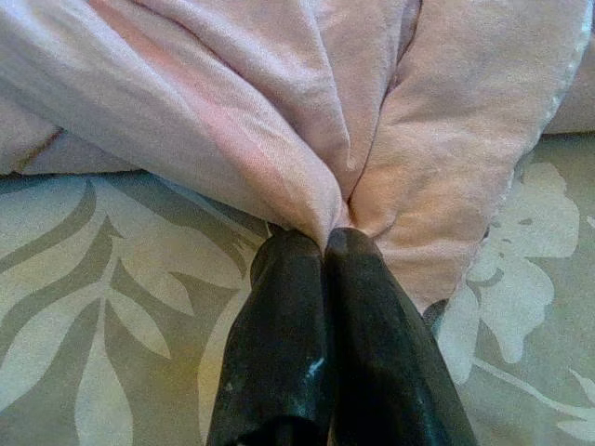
Q: At what distance from the camera does the spot at pixel x=205, y=128 appear?
A: ~0.084 m
Q: Depth of the spot at pixel x=290, y=97 from the viewer?
A: ~0.093 m
Q: How far apart, point to point, are the spot at pixel x=205, y=128 and the spot at pixel x=51, y=97?
A: ~0.036 m
Q: If I drew a straight line from the spot at pixel x=197, y=119 to the spot at pixel x=290, y=97, how long would it be?
A: ~0.024 m
Q: I'm wondering how far the spot at pixel x=55, y=61 is from the spot at pixel x=130, y=430.
A: ~0.085 m
